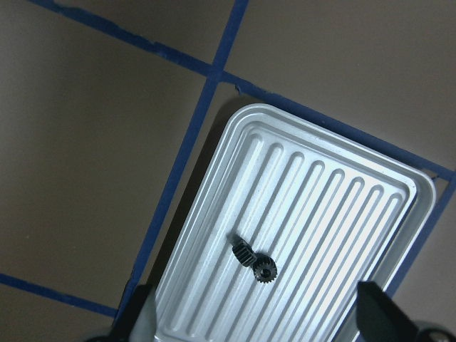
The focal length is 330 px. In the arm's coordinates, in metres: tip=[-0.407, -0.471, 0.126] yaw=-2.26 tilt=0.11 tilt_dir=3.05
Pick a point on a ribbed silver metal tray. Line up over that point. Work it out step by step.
Ribbed silver metal tray: at (338, 211)
Where the gripper would land: (233, 205)
Gap right in the picture ≈ 0.096 m
Gap up in the picture ≈ -0.011 m
Picture right, in the arm's axes = (cos(yaw), sin(yaw)) = (cos(-2.26), sin(-2.26)) = (-0.636, -0.772)
Picture up, in the arm's axes = (-sin(yaw), cos(yaw)) = (0.772, -0.636)
Move = gap right · picture right + gap up · picture up = 0.096 · (-0.636, -0.772) + (-0.011) · (0.772, -0.636) = (-0.070, -0.067) m
Goal = tip + move = (-0.407, -0.471) + (-0.070, -0.067) = (-0.477, -0.538) m
Distance to move = √((-0.070)² + (-0.067)²) = 0.097 m
Lined up to begin with (within 0.02 m)? 0.097 ≥ 0.02, so no
